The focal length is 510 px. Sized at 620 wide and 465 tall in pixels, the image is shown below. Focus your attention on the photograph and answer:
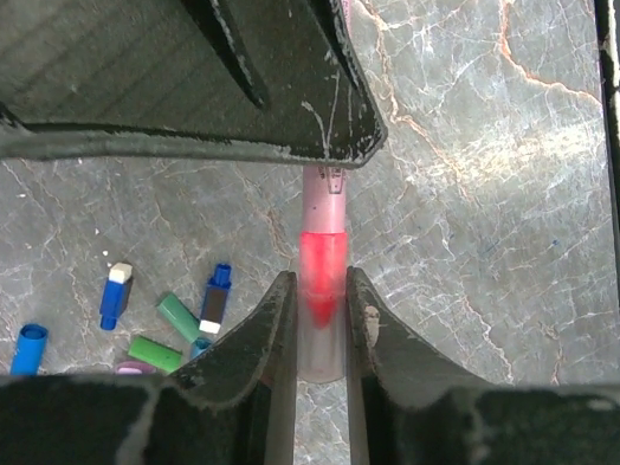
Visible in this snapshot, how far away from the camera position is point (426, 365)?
0.08m

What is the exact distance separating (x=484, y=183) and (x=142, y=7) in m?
0.24

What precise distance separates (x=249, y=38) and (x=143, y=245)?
0.23m

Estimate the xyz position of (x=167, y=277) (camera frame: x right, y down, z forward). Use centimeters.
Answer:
(-8.4, 2.6, 30.5)

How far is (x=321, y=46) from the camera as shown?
104mm

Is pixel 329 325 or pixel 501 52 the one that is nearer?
pixel 329 325

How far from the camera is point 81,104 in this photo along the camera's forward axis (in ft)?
0.24

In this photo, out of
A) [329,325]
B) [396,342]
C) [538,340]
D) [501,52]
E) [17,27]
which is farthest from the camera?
[538,340]

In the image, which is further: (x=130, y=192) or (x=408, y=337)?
(x=130, y=192)

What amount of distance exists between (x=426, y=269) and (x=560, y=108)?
0.12m

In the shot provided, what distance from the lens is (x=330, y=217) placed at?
126 millimetres

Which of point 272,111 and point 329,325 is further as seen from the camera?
point 329,325

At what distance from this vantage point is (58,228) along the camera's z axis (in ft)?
0.98

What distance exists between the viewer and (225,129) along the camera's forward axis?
9.3 cm

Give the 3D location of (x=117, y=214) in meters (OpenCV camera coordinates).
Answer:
(-0.109, -0.010, 0.295)

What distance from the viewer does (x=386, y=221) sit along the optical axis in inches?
11.43

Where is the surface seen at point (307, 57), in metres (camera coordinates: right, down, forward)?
(-0.001, -0.035, 0.102)

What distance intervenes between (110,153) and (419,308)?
0.25 meters

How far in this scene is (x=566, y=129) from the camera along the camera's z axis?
0.27m

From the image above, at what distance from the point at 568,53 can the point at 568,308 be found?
0.482 feet

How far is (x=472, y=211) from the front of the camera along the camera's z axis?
0.29 metres

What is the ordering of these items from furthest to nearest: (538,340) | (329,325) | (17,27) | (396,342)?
1. (538,340)
2. (329,325)
3. (396,342)
4. (17,27)

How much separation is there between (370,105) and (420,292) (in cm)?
20.4
